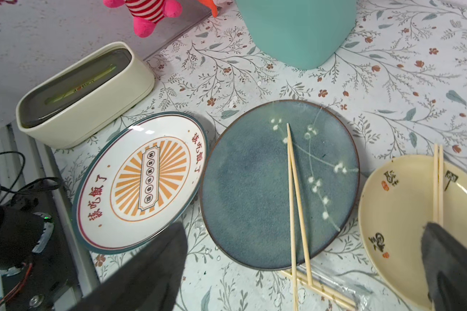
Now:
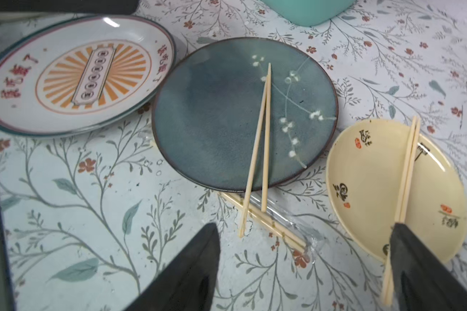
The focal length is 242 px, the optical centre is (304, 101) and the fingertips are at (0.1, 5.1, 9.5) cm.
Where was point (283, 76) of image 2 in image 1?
[302, 133]
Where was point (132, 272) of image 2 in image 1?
out of view
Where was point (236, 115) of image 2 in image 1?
[269, 185]
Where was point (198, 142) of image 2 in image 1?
[243, 222]
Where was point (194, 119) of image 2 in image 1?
[235, 200]
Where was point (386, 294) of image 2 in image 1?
out of view
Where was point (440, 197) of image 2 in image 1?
out of view
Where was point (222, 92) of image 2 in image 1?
[253, 166]
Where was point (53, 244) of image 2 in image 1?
out of view
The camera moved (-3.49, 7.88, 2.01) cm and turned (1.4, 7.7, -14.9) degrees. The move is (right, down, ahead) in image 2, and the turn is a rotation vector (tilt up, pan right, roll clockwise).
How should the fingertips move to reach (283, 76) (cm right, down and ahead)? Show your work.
Match in image 1: (302, 133)
Lens distortion: small, but non-square pixels can throw off triangulation
Estimated depth: about 34.6 cm
Right of the camera: about -3.1 cm
Down from the camera: about -3.3 cm
Offset = (right, down, depth) - fingertips = (-3.1, -3.3, 34.6) - (0.1, 5.1, 9.5) = (-3.2, -8.4, 25.1) cm
Between the fingers? no
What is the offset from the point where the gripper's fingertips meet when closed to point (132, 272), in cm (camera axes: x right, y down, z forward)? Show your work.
Match in image 1: out of view, so can't triangulate
Estimated depth: about 20.2 cm
Right of the camera: about -14.4 cm
Down from the camera: about 13.4 cm
Offset = (right, down, depth) - fingertips = (-14.4, 13.4, 20.2) - (0.1, 5.1, 9.5) = (-14.5, 8.3, 10.7) cm
Between the fingers? no
